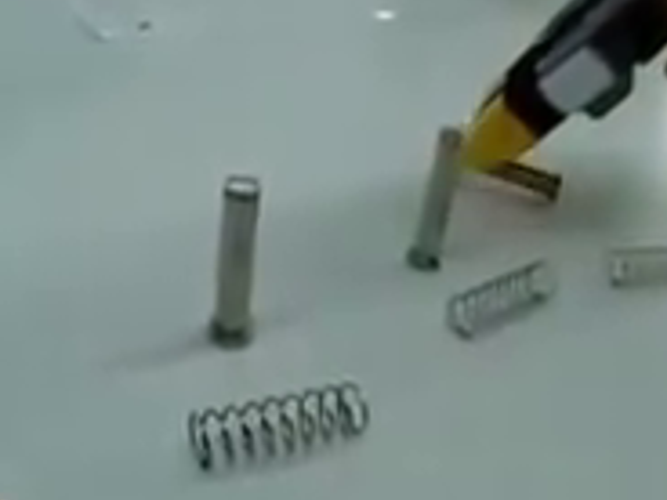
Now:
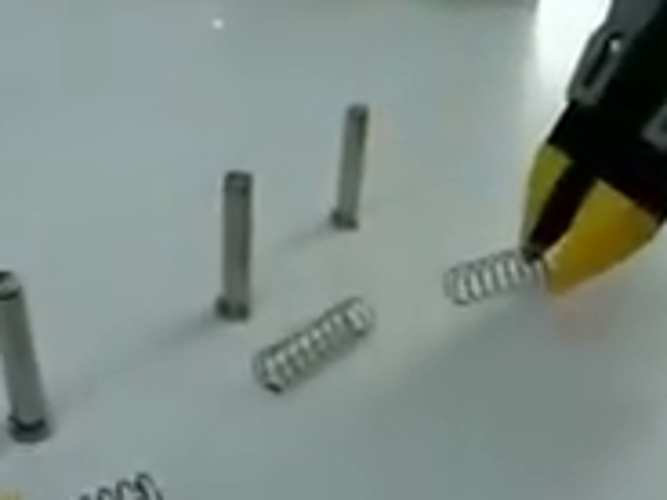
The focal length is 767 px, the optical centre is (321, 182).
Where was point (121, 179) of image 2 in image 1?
[307, 140]
